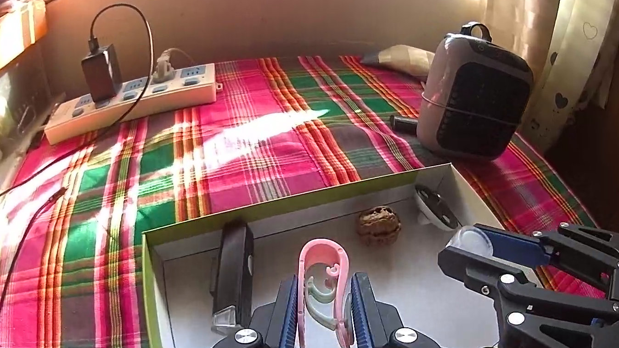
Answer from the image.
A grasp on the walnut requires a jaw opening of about 3.1cm.
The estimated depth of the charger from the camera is 23.5cm.
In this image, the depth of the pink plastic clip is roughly 12.1cm.
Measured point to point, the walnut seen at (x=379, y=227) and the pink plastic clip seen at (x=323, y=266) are 7.7cm apart.
